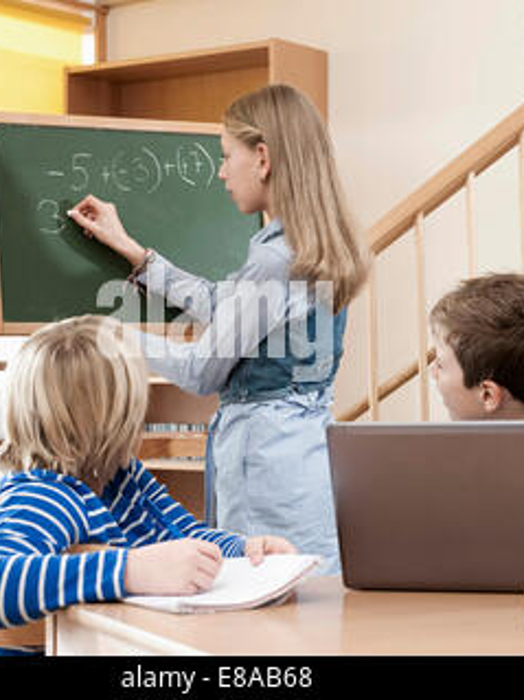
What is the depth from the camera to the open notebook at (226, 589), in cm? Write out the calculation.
Opposite edges: (125, 598), (295, 587)
Actual span across the line of sight ≈ 16.8 cm
Span in the image = sqrt((295 - 125)^2 + (598 - 587)^2) = 170 px
Focal length ≈ 1280 px
Depth = focal length * actual span / span in the image = 1280 * 16.8 / 170 = 126.5 cm
